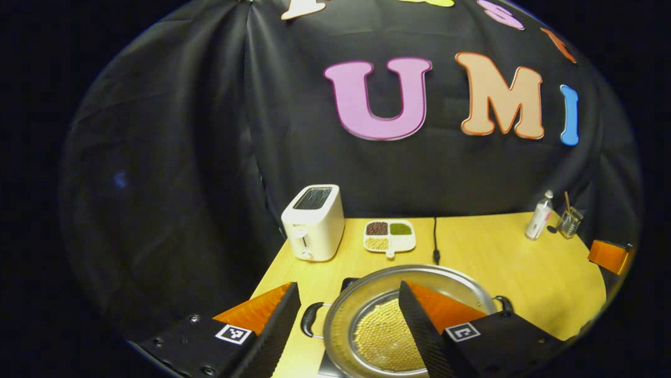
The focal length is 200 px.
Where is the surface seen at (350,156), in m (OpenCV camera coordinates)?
(0.047, -0.113, 0.601)

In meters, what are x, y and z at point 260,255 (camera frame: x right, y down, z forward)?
(-0.286, 0.276, 0.666)

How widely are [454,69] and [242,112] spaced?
2.256ft

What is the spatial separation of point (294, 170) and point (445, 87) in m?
0.563

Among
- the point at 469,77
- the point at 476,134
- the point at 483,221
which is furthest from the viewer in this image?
the point at 483,221

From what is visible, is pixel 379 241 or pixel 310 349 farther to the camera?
pixel 379 241

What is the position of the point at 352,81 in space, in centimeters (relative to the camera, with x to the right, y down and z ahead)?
(4.2, -35.4, 49.1)

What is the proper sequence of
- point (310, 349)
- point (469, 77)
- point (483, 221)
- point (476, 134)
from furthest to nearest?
point (483, 221)
point (476, 134)
point (469, 77)
point (310, 349)

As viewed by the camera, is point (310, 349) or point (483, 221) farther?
point (483, 221)

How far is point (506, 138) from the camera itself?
0.420 metres

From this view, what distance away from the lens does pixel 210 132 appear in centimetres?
46.8

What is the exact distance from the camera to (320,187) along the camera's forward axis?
607 millimetres

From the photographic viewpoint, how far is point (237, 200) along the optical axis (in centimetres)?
58.7

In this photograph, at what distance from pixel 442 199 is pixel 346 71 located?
0.541 meters

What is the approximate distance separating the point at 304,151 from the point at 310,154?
21 mm

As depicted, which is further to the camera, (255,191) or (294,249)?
(255,191)

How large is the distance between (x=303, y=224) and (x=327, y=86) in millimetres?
456

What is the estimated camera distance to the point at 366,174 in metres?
0.610

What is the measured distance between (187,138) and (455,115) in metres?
0.719

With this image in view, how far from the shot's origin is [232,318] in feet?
0.244

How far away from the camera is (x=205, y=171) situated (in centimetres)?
45.8

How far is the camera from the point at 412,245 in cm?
49.4

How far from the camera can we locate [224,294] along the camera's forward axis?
446 mm
